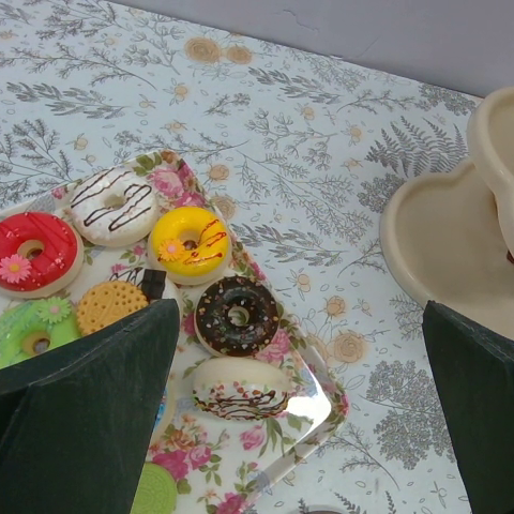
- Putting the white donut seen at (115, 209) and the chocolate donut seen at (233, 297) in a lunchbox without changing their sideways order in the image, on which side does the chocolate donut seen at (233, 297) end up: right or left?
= right
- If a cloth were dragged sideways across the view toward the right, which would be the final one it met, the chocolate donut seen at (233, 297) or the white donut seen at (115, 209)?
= the chocolate donut
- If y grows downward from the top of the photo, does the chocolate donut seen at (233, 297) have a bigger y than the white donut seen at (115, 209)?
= yes
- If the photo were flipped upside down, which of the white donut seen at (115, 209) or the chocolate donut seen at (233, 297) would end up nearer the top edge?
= the chocolate donut
